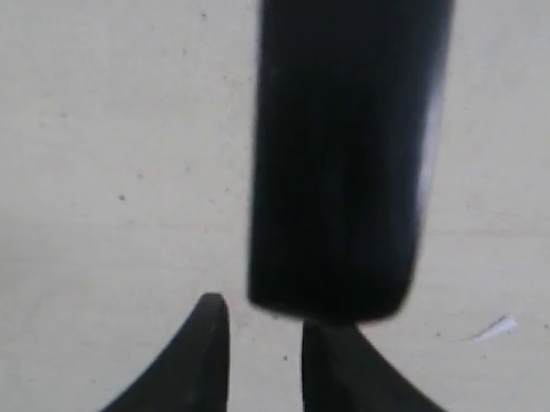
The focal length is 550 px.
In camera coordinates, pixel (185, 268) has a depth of 0.165 m.
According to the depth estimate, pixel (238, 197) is 0.161 m from the camera.
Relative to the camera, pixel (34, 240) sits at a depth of 0.164 m.
